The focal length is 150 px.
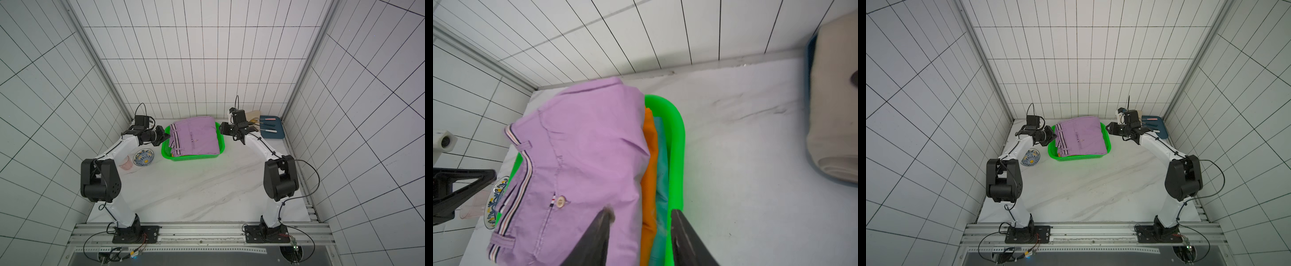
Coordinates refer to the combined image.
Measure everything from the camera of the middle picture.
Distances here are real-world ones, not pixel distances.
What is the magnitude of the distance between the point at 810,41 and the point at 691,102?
198 millimetres

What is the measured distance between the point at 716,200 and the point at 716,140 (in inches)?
3.56

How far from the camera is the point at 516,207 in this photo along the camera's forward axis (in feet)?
0.816

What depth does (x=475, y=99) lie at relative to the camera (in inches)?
20.67

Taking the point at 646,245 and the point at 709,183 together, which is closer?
the point at 646,245

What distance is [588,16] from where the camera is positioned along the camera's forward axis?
302 mm

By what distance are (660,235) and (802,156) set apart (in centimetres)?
21.8

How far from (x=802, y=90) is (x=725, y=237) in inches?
9.35

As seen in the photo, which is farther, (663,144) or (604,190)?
(663,144)

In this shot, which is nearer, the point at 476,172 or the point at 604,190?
the point at 604,190

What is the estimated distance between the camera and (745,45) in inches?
10.90

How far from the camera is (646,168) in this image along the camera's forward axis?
202mm

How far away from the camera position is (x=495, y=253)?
0.221 metres

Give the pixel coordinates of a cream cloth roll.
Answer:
(835,114)

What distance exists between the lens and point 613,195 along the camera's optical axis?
18.0 cm

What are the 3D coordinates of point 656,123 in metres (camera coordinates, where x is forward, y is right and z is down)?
(0.224, 0.023, -0.014)

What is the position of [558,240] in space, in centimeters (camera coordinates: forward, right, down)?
(19.5, -11.0, 13.1)

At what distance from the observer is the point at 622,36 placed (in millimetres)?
325
